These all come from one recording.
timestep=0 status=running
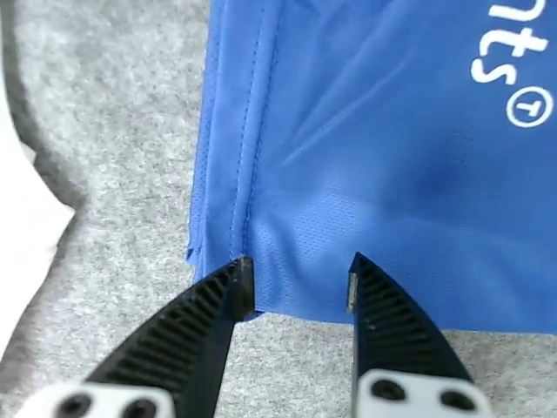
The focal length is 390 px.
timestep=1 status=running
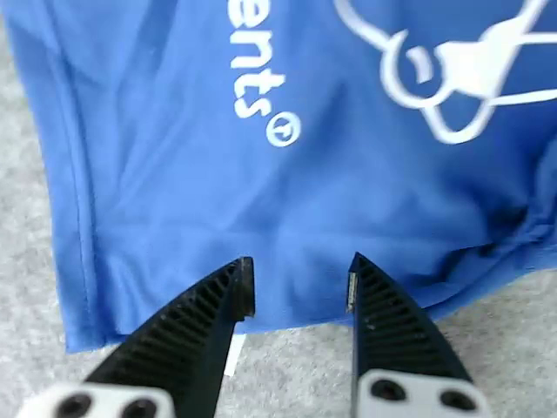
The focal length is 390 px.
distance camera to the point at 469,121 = 158 mm
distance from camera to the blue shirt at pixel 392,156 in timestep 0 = 140 mm
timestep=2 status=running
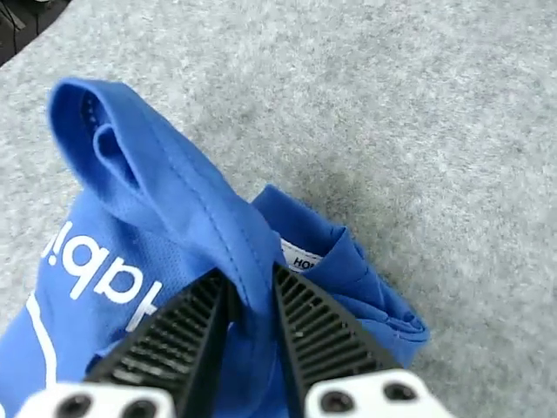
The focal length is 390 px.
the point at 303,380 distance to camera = 81 mm
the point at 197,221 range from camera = 114 mm
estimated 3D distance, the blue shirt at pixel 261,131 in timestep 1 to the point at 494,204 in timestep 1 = 102 mm
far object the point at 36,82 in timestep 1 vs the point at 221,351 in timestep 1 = the point at 36,82 in timestep 1
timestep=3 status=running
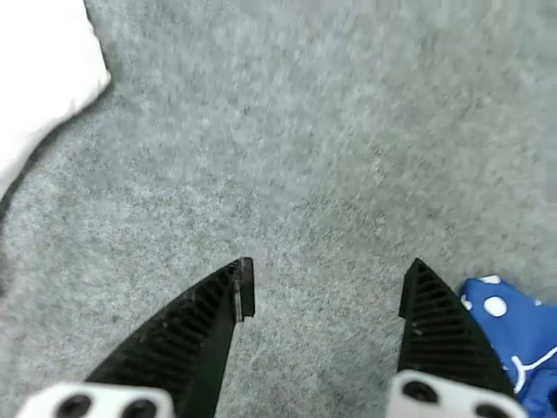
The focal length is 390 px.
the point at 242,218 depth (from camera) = 211 mm
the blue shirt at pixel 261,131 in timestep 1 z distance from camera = 161 mm
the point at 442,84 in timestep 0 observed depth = 129 mm
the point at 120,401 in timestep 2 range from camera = 71 mm
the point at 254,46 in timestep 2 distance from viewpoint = 245 mm
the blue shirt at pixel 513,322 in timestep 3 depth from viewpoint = 205 mm
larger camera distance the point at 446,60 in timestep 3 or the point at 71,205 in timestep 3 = the point at 446,60 in timestep 3
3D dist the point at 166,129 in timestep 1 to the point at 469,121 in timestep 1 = 121 mm
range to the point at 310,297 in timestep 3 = 218 mm
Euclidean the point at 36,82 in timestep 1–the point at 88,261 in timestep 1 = 78 mm
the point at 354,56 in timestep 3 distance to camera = 221 mm
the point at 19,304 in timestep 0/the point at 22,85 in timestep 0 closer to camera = the point at 22,85 in timestep 0
